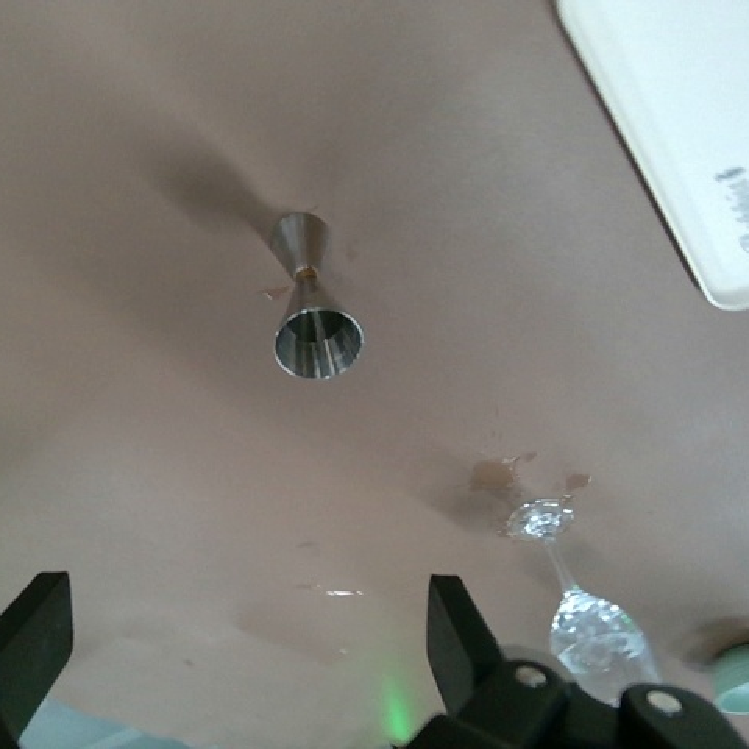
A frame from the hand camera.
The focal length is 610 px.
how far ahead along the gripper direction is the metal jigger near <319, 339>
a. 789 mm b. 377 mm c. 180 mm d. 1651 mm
c.
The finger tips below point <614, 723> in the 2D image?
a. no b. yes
a.
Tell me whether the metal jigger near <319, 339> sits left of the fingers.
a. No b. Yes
a.
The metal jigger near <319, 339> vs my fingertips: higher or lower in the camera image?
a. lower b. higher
b.
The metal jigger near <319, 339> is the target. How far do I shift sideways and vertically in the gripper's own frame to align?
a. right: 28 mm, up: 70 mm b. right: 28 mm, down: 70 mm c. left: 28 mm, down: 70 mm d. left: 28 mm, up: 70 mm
a.
